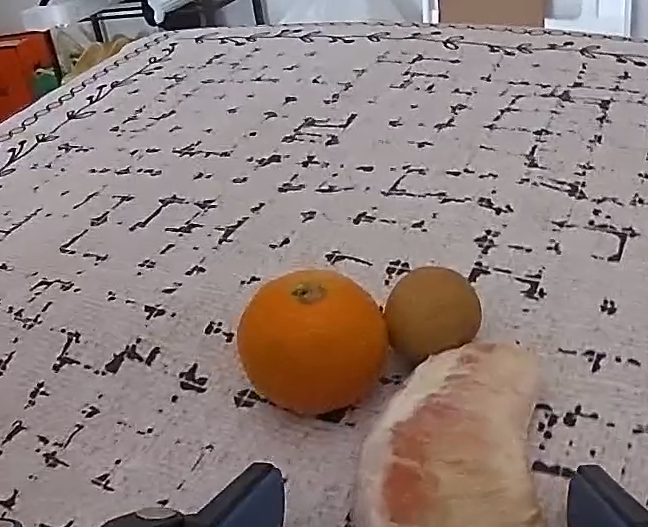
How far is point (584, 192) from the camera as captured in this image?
0.850 ft

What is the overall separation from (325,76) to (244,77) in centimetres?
5.1

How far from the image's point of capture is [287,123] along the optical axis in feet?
1.146

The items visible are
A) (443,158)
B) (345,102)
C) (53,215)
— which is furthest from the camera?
(345,102)

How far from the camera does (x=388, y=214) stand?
0.261 m

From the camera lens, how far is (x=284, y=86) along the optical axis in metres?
0.388

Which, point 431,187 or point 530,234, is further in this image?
point 431,187

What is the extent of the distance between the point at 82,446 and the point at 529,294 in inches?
5.44

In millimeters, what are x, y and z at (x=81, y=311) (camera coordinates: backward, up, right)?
(-246, -15, -83)

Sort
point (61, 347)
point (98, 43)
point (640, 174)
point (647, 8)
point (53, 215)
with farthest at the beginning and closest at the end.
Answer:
point (98, 43) > point (647, 8) > point (53, 215) > point (640, 174) > point (61, 347)

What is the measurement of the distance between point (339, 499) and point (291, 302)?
50 millimetres

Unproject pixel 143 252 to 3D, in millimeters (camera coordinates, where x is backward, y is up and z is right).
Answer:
(-270, 4, -66)

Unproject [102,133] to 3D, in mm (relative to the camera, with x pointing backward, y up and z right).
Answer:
(-385, 70, -119)

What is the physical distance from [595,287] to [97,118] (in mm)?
298

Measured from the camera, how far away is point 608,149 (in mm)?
279

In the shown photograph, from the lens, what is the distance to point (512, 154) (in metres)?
0.286

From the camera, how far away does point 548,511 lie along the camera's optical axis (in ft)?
0.501

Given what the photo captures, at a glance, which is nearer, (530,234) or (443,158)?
(530,234)

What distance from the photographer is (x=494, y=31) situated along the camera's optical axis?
1.368 ft

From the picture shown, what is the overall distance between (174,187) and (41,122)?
0.157 meters

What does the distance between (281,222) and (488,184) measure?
0.251ft

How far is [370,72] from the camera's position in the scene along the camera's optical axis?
386mm

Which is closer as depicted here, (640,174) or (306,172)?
(640,174)
